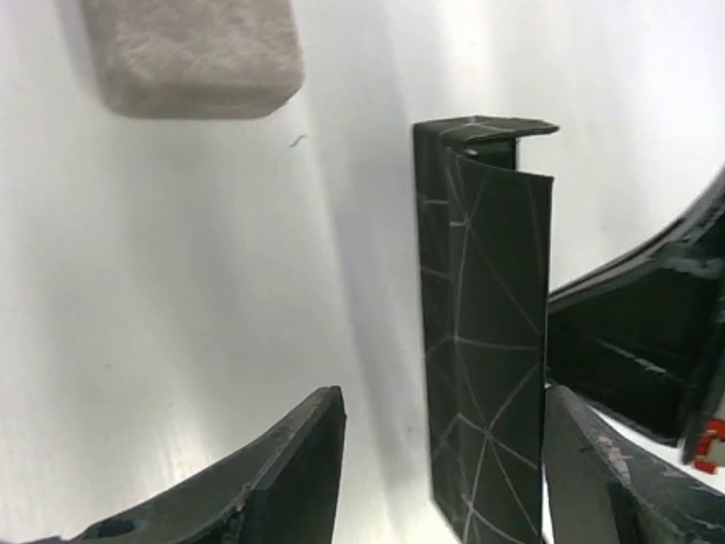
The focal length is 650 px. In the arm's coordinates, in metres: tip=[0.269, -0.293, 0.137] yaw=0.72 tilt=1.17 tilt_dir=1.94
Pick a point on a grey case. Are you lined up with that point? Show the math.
Grey case: at (193, 32)
Spot straight below the gripper: (235, 411)
Offset right in the image ≈ -0.035 m
Offset up in the image ≈ 0.125 m
Image right, in the arm's axes = (cos(yaw), sin(yaw)) = (cos(0.72), sin(0.72)) = (0.752, 0.659)
Image up, in the arm's axes = (-sin(yaw), cos(yaw)) = (-0.659, 0.752)
Move = offset right × image right + offset up × image up = -0.035 × (0.752, 0.659) + 0.125 × (-0.659, 0.752) = (-0.109, 0.071) m
Goal = tip + move = (0.269, -0.293) + (-0.109, 0.071) = (0.160, -0.222) m
Length of the move = √((-0.109)² + 0.071²) = 0.130 m
Lined up (within 0.02 m)? 0.130 ≥ 0.02, so no
